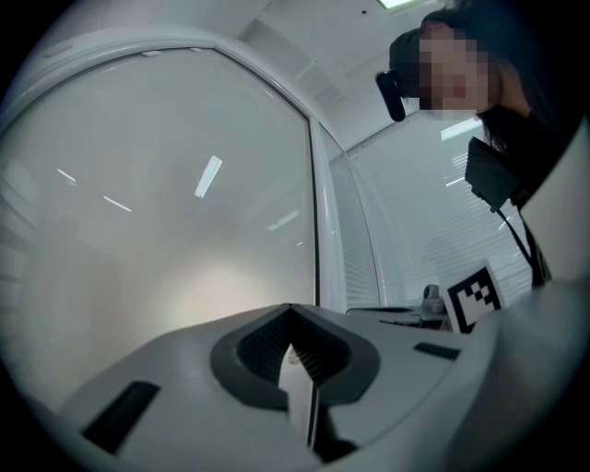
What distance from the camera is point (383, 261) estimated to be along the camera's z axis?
685mm

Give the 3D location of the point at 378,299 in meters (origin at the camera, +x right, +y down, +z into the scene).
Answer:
(0.415, 0.311, 0.597)

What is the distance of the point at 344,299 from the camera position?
0.336 m

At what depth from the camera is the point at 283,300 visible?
0.308 meters

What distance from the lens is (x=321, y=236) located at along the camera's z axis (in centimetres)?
41.0

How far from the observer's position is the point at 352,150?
1083mm

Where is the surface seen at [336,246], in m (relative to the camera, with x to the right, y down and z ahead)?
(0.121, 0.029, 0.399)

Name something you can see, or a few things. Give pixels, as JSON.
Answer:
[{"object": "glass door", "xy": [166, 230]}]

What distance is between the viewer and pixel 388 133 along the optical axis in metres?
0.852

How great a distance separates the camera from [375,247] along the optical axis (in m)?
0.733

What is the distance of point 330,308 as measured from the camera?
0.307 m
